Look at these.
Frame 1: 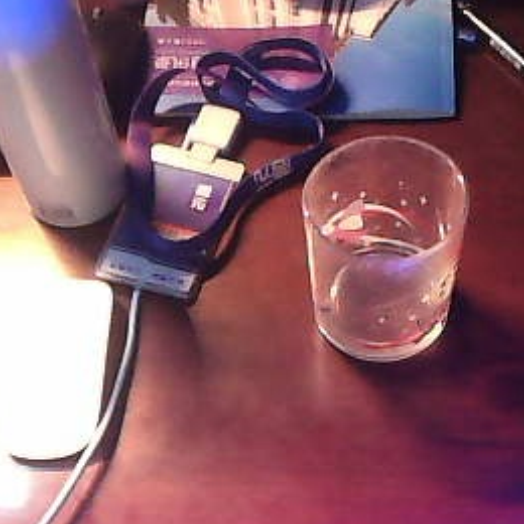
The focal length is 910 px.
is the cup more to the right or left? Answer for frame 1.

Right

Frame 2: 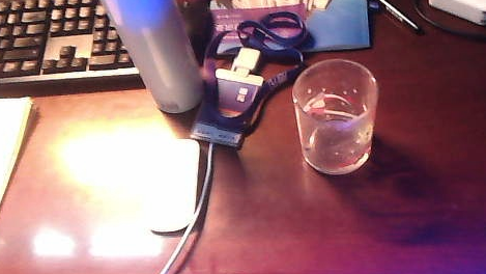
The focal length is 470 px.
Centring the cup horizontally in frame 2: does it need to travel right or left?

Left

